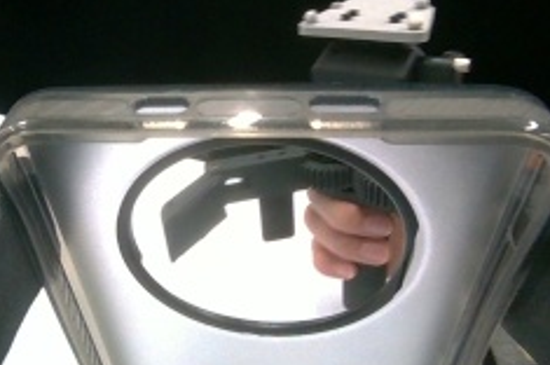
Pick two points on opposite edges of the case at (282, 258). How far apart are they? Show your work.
True size ≈ 7.3 cm
Edges: (38, 258), (525, 258)
Size in the image = 525 - 38 = 487 px
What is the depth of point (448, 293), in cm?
7.8
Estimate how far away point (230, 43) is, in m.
1.205
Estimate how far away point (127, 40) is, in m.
1.278
